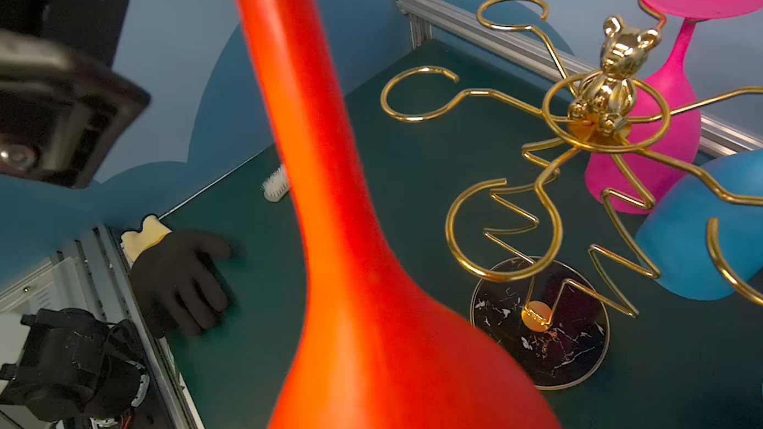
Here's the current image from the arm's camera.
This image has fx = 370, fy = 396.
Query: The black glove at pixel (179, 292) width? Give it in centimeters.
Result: 12.1 cm.
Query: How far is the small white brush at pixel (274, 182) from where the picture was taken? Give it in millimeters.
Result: 623 mm.
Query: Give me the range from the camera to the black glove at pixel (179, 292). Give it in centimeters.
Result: 51.2 cm.
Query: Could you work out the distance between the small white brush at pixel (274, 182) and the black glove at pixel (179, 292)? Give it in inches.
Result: 8.4 in.
